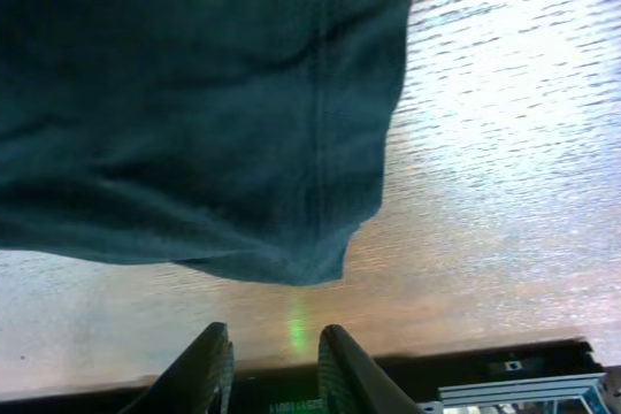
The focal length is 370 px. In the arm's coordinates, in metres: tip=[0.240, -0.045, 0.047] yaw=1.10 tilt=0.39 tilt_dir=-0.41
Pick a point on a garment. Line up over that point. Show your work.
Garment: at (152, 131)
Spot straight below the gripper: (271, 185)
Error right in the picture ≈ -0.038 m
Error up in the picture ≈ 0.023 m
Picture right, in the arm's axes = (cos(yaw), sin(yaw)) = (cos(1.10), sin(1.10)) = (0.454, 0.891)
Picture up, in the arm's axes = (-sin(yaw), cos(yaw)) = (-0.891, 0.454)
Move = error right × picture right + error up × picture up = -0.038 × (0.454, 0.891) + 0.023 × (-0.891, 0.454) = (-0.038, -0.023) m
Goal = tip + move = (0.240, -0.045) + (-0.038, -0.023) = (0.202, -0.068) m
Length of the move = √((-0.038)² + (-0.023)²) = 0.044 m
Lined up to begin with (within 0.02 m)? 0.044 ≥ 0.02, so no
